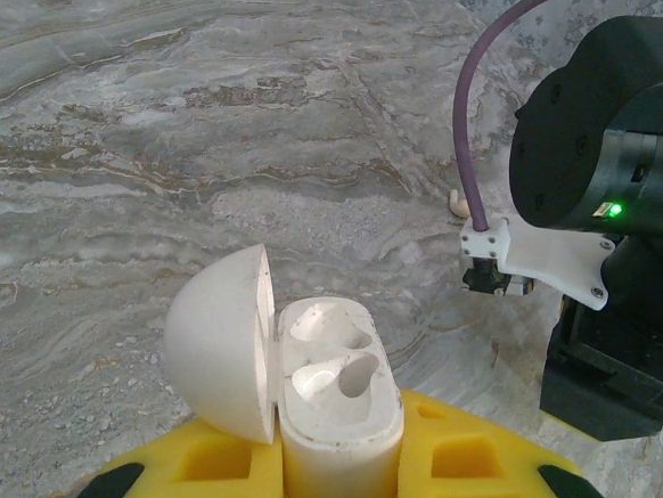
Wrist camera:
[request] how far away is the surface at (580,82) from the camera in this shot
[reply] Approx. 13.5 cm
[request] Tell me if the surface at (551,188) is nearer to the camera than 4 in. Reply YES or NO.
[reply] NO
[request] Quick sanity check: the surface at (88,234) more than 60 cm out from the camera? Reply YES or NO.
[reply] NO
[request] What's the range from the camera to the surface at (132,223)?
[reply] Approx. 28.3 cm
